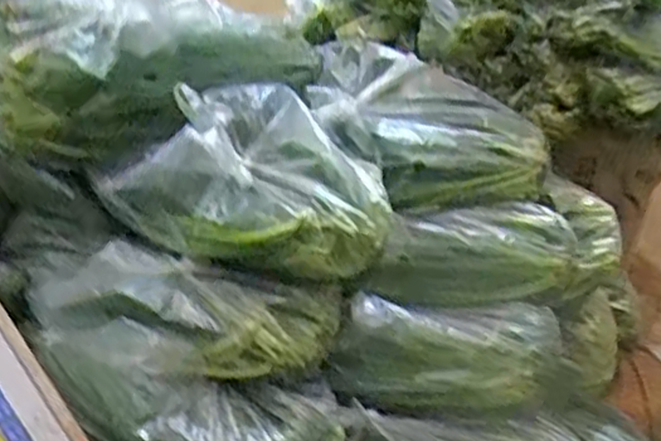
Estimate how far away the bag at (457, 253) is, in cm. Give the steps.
Opposite edges: (370, 269), (577, 247)
True span ≈ 26.5 cm
Span in pixels = √((577 − 370)² + (269 − 247)²) = 208 px
Focal length ≈ 780 px
Depth = focal length × true span ÷ span in pixels = 780 × 26.5 ÷ 208 = 99.4 cm
